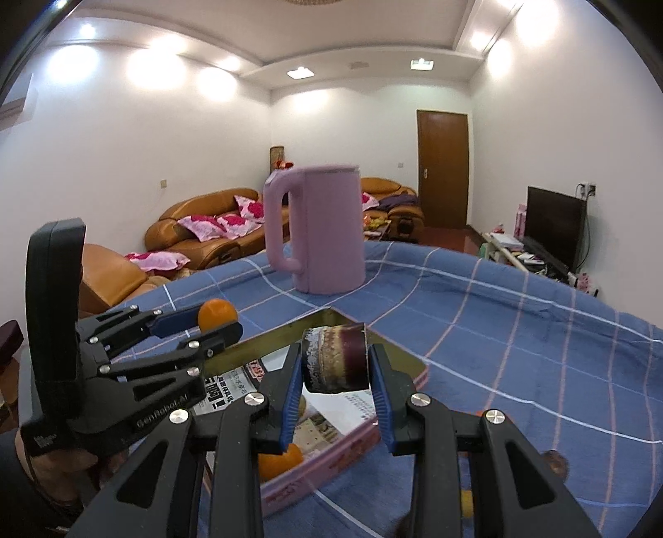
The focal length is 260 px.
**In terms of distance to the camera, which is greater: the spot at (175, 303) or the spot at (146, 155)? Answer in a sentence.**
The more distant is the spot at (146, 155).

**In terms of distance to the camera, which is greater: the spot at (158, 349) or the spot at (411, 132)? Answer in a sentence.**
The more distant is the spot at (411, 132).

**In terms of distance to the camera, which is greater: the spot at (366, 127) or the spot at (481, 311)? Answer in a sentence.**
The more distant is the spot at (366, 127).

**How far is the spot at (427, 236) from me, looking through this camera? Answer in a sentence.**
Its depth is about 3.51 meters.

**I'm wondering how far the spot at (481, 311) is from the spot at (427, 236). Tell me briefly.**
About 3.46 meters, straight-line.

